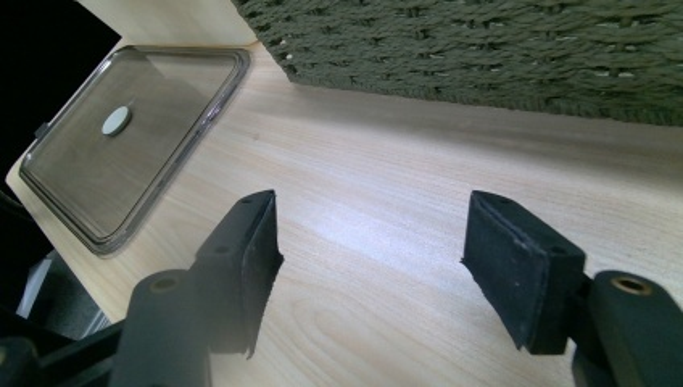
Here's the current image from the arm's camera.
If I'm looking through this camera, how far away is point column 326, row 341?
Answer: Approx. 6.0 inches.
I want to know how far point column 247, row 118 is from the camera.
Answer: Approx. 10.3 inches.
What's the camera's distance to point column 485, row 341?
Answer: Approx. 4.9 inches.
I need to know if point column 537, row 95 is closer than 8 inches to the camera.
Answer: Yes.
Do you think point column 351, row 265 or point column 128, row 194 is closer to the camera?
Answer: Point column 351, row 265.
